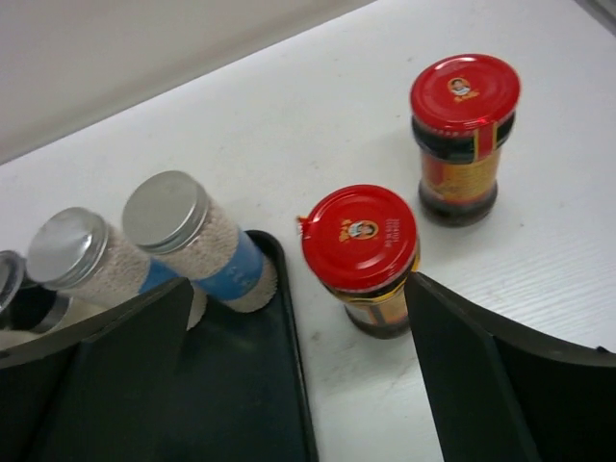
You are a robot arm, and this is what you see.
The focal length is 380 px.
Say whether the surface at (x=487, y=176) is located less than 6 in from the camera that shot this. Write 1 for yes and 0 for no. 0
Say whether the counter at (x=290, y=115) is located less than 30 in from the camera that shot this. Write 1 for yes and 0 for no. 1
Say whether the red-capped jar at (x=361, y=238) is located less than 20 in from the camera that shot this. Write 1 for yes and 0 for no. 1
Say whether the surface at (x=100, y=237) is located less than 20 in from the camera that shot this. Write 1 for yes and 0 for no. 1
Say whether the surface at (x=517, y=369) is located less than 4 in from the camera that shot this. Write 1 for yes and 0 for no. 1
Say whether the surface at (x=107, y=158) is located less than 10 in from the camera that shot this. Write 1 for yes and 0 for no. 0
